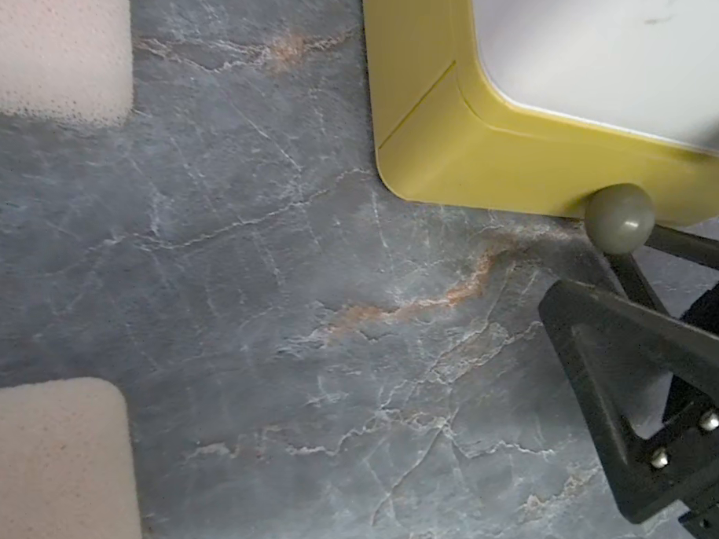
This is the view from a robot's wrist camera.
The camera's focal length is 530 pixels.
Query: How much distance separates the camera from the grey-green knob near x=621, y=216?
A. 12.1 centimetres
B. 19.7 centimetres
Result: B. 19.7 centimetres
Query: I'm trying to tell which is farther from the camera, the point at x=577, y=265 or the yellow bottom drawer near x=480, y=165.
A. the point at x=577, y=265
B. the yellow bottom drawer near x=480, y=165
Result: A. the point at x=577, y=265
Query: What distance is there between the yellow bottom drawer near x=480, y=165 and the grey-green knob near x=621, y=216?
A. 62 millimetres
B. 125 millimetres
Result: A. 62 millimetres
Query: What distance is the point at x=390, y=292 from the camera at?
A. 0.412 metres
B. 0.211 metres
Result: B. 0.211 metres
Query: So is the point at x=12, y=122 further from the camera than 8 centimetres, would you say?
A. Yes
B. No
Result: A. Yes
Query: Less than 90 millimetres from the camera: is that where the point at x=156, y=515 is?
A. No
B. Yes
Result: A. No
